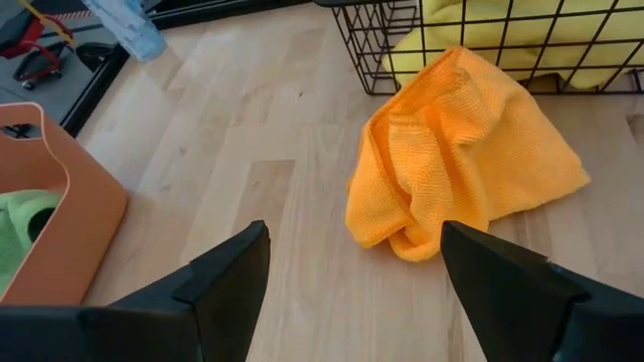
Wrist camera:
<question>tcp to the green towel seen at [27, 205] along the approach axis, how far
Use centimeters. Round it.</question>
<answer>To be level with the green towel seen at [27, 205], the gripper must still advance 15cm.</answer>
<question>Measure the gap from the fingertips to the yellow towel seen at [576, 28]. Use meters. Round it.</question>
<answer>Measured at the fingertips, my distance to the yellow towel seen at [576, 28] is 0.26m.</answer>
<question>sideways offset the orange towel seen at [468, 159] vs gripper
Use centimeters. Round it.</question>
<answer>To line the gripper up with the orange towel seen at [468, 159], it needs to move 8cm to the right.</answer>
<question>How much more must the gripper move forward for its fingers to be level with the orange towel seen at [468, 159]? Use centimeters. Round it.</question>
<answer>Ignoring sideways offset, the orange towel seen at [468, 159] is ahead of the fingertips along the approach axis by 10cm.</answer>
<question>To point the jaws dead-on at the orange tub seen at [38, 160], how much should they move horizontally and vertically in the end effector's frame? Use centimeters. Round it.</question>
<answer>To line the gripper up with the orange tub seen at [38, 160] in its own frame, it should move 33cm to the left and 4cm down.</answer>
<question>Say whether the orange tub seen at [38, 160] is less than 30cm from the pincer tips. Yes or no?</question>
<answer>No</answer>
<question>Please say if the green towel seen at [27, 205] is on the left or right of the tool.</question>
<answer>To bring the tool in line with the green towel seen at [27, 205], nudge it left.</answer>
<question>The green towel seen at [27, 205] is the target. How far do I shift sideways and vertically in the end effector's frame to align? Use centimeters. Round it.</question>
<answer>To center the green towel seen at [27, 205] on the tool axis, the gripper moves 26cm to the left and 6cm down.</answer>
